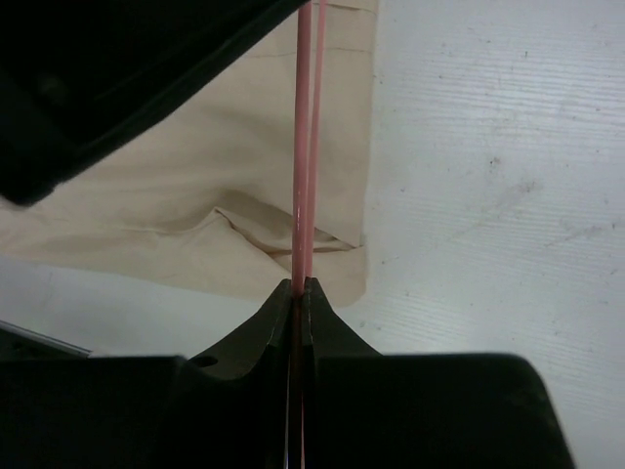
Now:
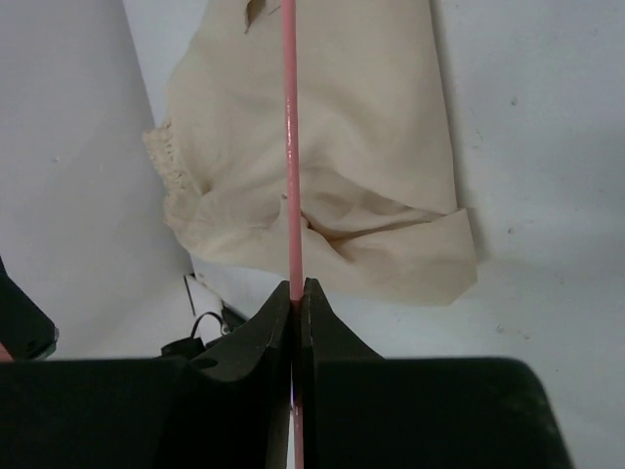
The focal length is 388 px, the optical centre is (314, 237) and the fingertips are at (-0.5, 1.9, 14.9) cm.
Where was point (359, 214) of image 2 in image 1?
[292, 237]
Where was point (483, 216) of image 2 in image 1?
[369, 251]
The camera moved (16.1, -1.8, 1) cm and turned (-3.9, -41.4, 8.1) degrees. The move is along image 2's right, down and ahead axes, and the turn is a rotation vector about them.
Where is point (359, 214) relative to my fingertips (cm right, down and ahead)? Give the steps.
In image 1: (292, 237)
Lens distortion: small
With the camera's turn undone = (292, 237) rotated by (3.9, 41.4, -8.1) degrees = (616, 185)
Disparity in x = 616 − 359 = 257 px
Pixels from centre = 616 − 314 = 302 px
Depth = (focal length × move right − pixels from centre × move ahead) / disparity = (388 × 16.1 − 302 × 1) / 257 = (6246.8 − 302) / 257 = 5944.8 / 257 = 23.1 cm
Right of the camera = (x − centre x) × depth / focal length = (359 − 314) × 23.1 / 388 = 2.7 cm
Down from the camera = (y − centre y) × depth / focal length = (214 − 237) × 23.1 / 388 = -1.4 cm
From the fingertips = (right, down, depth) − fingertips = (2.7, -1.4, 23.1) − (-0.5, 1.9, 14.9) = (3.2, -3.3, 8.2) cm
Is that point where the fingertips would close? no
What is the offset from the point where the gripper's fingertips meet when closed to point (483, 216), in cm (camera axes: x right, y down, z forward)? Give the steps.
In image 1: (369, 251)
Lens distortion: small
With the camera's turn undone = (369, 251) rotated by (3.9, 41.4, -8.1) degrees = (767, 184)
Disparity in x = 767 − 483 = 284 px
Pixels from centre = 767 − 314 = 453 px
Depth = (focal length × move right − pixels from centre × move ahead) / disparity = (388 × 16.1 − 453 × 1) / 284 = (6246.8 − 453) / 284 = 5793.8 / 284 = 20.4 cm
Right of the camera = (x − centre x) × depth / focal length = (483 − 314) × 20.4 / 388 = 8.9 cm
Down from the camera = (y − centre y) × depth / focal length = (216 − 237) × 20.4 / 388 = -1.1 cm
From the fingertips = (right, down, depth) − fingertips = (8.9, -1.1, 20.4) − (-0.5, 1.9, 14.9) = (9.4, -3.0, 5.5) cm
Is that point where the fingertips would close? no
